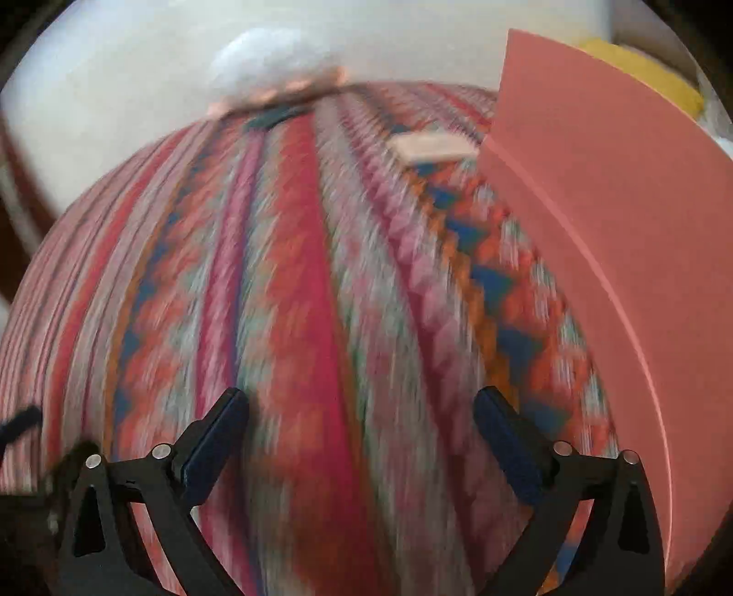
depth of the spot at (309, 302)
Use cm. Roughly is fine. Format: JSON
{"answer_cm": 12}
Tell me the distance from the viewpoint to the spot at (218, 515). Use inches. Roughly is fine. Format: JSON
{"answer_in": 3}
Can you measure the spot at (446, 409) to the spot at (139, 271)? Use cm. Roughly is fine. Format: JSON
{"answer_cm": 19}
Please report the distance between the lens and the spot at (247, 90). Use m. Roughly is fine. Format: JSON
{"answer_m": 0.26}
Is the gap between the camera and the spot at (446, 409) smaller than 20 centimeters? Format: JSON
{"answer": true}
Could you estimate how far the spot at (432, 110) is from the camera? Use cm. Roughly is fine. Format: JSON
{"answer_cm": 25}
